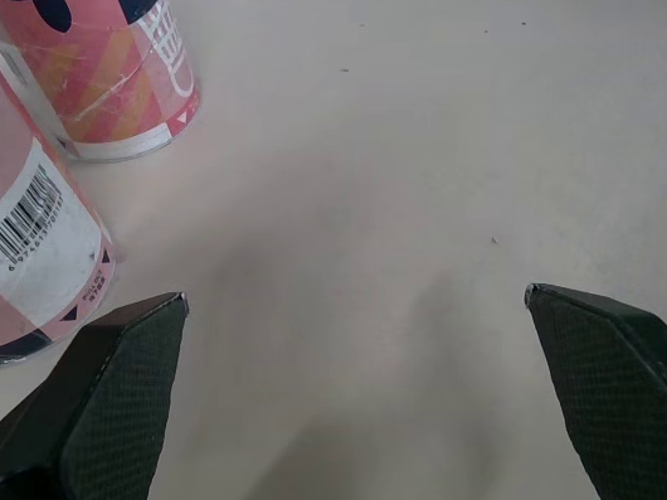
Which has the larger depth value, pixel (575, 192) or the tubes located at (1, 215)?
Pixel (575, 192)
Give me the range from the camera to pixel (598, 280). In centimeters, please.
~14.8 cm
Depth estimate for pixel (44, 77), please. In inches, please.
~7.1 in
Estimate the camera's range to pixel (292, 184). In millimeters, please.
~188 mm
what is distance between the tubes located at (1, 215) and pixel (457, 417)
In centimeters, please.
~12.8 cm
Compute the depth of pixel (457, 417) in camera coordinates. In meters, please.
~0.124 m
